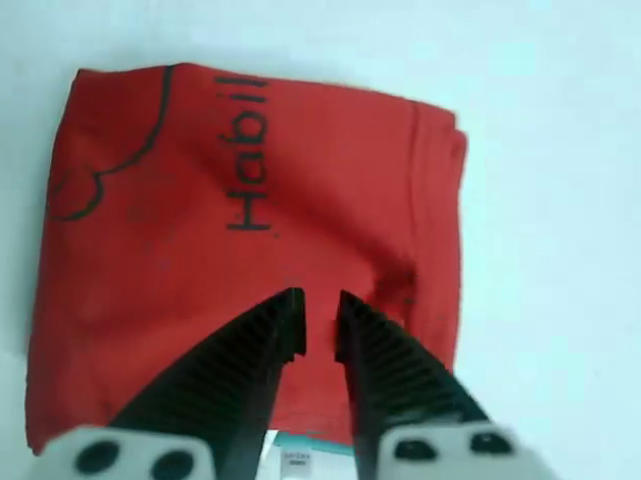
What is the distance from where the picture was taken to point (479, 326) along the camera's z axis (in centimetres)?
25.0

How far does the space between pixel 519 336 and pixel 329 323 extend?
11.6cm

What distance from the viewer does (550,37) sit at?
0.834 ft

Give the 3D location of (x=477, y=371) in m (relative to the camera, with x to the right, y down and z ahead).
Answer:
(0.086, 0.072, 0.251)

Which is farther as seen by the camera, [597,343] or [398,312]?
[597,343]

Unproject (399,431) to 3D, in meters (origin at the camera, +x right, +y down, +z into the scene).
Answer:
(0.014, 0.033, 0.079)

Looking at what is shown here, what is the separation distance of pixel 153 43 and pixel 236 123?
2.70 inches

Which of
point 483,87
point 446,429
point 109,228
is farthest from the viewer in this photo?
point 483,87

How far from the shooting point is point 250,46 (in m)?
0.226

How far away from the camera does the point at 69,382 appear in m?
0.187

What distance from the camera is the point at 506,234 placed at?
25.2 cm

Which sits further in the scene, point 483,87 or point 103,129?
point 483,87

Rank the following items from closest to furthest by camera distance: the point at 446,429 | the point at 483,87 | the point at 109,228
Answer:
the point at 446,429 < the point at 109,228 < the point at 483,87

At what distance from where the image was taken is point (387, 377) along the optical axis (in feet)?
0.317

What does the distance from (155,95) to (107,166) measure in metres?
0.035

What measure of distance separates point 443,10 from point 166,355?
0.219 meters

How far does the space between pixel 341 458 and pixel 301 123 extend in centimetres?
16.8

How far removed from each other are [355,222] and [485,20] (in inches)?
5.54

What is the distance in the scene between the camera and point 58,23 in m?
0.212

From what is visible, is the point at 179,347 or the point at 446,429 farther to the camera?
the point at 179,347

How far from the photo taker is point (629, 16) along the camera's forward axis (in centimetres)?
26.2

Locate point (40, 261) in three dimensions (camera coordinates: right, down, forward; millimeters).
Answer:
(-117, 9, 196)

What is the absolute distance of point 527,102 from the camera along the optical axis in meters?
0.252
